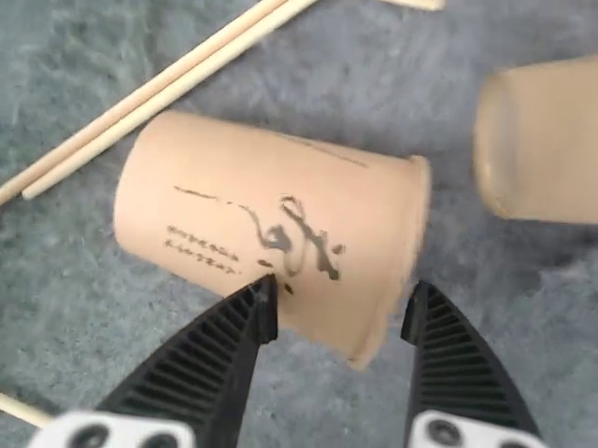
Estimate how far the spot at pixel x=550, y=104 lies from the spot at pixel x=454, y=123 in the physical scene. -> About 0.051 m
Compute the depth of the paper cup at x=272, y=225 in camera coordinates. -> About 0.124 m
Is the spot at pixel x=550, y=104 less than 0.2 m from the camera? Write 1 for yes and 0 for no. -> 1
